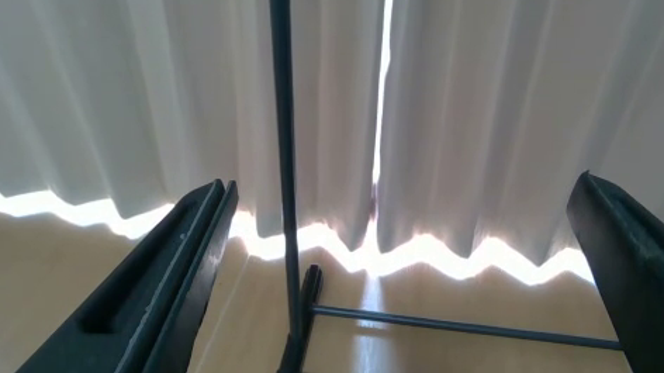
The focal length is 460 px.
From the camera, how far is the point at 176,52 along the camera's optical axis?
0.899 meters

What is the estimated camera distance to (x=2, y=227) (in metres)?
1.144

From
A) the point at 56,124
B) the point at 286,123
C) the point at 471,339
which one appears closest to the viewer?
the point at 286,123

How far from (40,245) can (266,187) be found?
1.806 ft

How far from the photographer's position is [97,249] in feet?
3.543

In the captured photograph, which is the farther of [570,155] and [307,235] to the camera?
[307,235]

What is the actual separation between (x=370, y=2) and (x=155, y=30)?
40.7 centimetres

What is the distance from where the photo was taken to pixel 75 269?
103.2cm

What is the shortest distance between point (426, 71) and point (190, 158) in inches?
21.64

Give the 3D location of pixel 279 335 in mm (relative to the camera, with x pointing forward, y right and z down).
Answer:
(890, -104, 294)

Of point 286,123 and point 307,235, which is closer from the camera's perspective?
point 286,123

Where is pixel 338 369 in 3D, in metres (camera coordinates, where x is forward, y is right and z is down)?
(0.829, 0.012, 0.341)

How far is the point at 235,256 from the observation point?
1059 millimetres

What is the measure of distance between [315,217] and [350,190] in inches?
4.54

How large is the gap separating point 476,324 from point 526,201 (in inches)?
10.93

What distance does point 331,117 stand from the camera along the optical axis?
2.992 ft

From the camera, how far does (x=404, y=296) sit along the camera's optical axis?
0.968 m

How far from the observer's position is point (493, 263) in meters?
1.020

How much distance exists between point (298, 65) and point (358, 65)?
0.353 ft

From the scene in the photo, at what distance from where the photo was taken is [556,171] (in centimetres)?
87.6

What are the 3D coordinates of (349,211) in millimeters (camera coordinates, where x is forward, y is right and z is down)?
(1042, 41, 58)

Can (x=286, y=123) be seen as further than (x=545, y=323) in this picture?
No

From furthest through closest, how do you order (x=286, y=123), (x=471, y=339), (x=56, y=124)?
(x=56, y=124)
(x=471, y=339)
(x=286, y=123)
